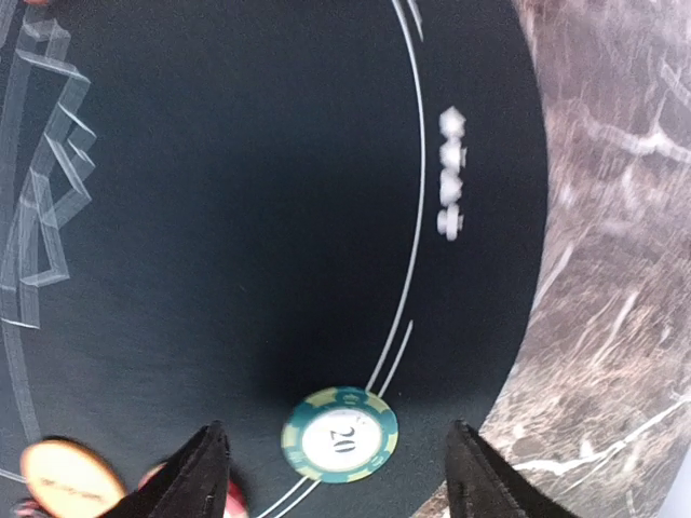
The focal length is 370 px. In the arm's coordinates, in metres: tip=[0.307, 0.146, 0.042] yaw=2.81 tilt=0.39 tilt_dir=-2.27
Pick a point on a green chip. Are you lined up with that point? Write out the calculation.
Green chip: pixel (341, 435)
Where the gripper would land: (327, 411)
Gap right in the image ≈ 0.005 m
Gap up in the image ≈ -0.011 m
Image right, in the arm's axes = (cos(yaw), sin(yaw)) = (cos(2.81), sin(2.81)) = (-0.946, 0.326)
Image up, in the arm's axes = (-sin(yaw), cos(yaw)) = (-0.326, -0.946)
Move = gap right * image right + gap up * image up = 0.005 * (-0.946, 0.326) + (-0.011) * (-0.326, -0.946) = (-0.001, 0.012) m
New position = tip + move = (0.307, 0.146) + (-0.001, 0.012) = (0.306, 0.158) m
Distance to move = sqrt((-0.001)^2 + 0.012^2) = 0.012 m
Lined up (within 0.02 m)? 0.012 < 0.02, so yes
